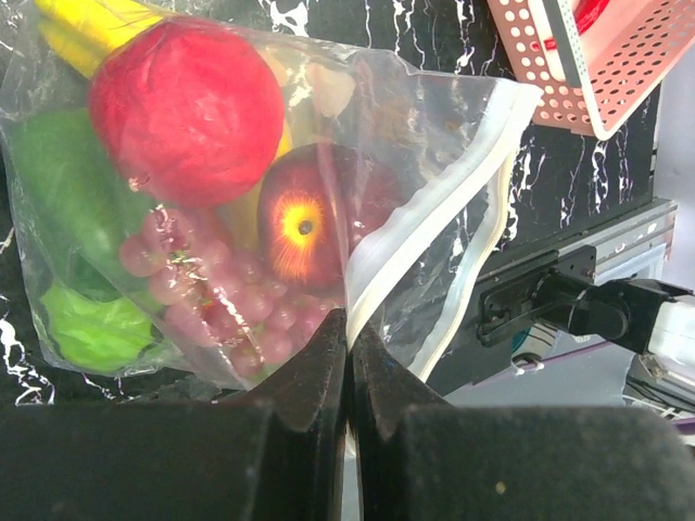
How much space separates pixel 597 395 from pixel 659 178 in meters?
0.34

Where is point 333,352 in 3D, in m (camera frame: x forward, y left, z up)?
(0.106, 0.003, -0.021)

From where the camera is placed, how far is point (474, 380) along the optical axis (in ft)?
1.80

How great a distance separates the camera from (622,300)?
1.474 feet

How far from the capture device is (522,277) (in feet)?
1.74

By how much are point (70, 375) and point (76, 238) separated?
0.478 ft

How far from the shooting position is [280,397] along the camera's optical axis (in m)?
0.08

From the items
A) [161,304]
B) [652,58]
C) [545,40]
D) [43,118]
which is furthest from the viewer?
[652,58]

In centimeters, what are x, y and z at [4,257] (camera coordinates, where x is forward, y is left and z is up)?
(28.1, 20.5, 0.2)

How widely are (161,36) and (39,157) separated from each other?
96 mm

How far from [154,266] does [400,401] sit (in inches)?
6.17

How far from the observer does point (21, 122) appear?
258 mm

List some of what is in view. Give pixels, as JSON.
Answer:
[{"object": "zip-top bag", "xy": [426, 141]}]

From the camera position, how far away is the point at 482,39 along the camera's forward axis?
0.42 meters

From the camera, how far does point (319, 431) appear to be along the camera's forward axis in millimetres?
63

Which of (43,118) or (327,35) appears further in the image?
(327,35)

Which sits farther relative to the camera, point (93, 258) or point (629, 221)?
point (629, 221)

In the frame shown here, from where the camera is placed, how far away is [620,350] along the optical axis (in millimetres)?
723
